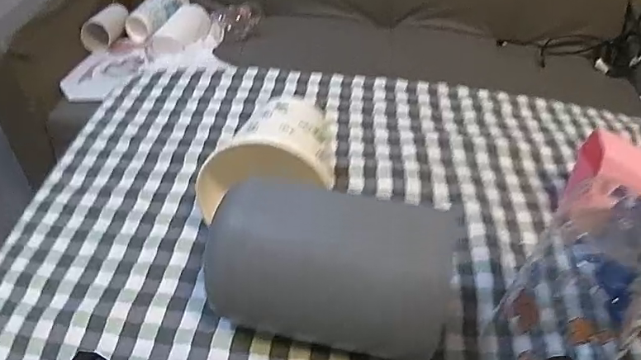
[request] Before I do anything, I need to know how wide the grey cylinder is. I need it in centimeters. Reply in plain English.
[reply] I'd estimate 6 cm.
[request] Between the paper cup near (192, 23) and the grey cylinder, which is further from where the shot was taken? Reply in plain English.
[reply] The paper cup is the more distant one.
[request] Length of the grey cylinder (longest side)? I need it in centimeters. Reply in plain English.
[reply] My estimate is 10 cm.
